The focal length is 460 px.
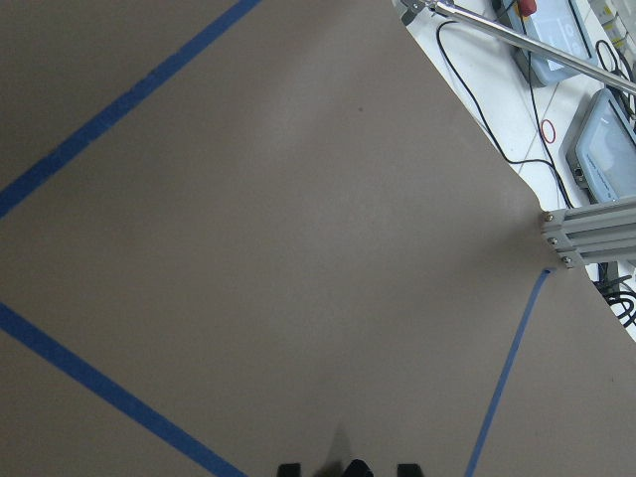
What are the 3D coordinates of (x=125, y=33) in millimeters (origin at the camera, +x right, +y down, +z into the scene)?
(-111, -120, 266)

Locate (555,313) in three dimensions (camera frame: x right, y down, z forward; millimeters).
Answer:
(230, 70, 448)

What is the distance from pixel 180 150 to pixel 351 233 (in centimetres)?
12.9

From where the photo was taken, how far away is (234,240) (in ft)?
0.940

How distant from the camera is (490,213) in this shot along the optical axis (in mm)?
415

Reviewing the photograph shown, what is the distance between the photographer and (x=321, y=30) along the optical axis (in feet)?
1.109

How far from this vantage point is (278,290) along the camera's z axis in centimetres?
29.7

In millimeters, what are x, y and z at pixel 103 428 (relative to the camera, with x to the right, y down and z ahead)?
(-111, 97, 238)

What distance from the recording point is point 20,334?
0.733ft

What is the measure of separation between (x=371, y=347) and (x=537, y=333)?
19.3 centimetres

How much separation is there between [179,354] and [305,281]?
0.091 m

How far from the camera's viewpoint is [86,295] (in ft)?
0.790

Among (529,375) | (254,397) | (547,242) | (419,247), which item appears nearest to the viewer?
(254,397)

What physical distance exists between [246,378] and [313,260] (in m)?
0.087

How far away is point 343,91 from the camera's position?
0.343 meters

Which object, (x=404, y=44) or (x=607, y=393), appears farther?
(x=607, y=393)

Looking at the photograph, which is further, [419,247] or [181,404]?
[419,247]

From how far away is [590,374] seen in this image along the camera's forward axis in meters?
0.469

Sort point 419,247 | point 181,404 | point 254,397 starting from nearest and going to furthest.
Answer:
point 181,404, point 254,397, point 419,247

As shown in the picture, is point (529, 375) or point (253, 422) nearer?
point (253, 422)

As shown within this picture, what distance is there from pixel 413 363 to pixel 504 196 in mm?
185

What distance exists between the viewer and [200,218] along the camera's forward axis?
0.277 metres

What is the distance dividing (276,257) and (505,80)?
1.802ft
